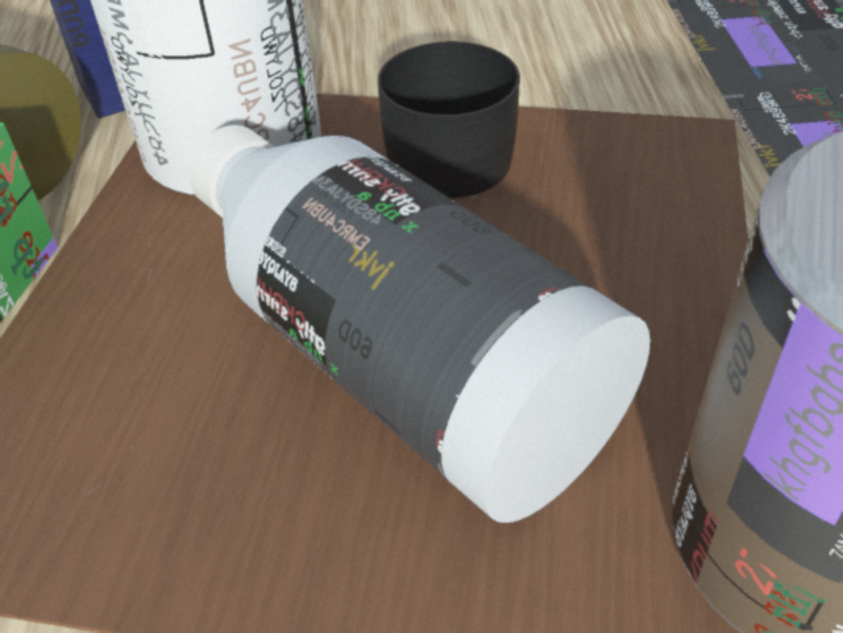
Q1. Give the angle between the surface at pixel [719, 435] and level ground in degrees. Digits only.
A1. 90

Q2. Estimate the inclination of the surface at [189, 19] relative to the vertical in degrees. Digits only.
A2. 0

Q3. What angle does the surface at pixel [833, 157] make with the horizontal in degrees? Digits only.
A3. 0

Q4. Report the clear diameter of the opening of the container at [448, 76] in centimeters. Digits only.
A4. 5.1

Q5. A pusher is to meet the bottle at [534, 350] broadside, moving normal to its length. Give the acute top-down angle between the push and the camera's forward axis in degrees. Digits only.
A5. 47

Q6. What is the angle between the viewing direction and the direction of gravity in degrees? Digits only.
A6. 44

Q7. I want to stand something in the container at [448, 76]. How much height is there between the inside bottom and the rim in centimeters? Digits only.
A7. 3.3

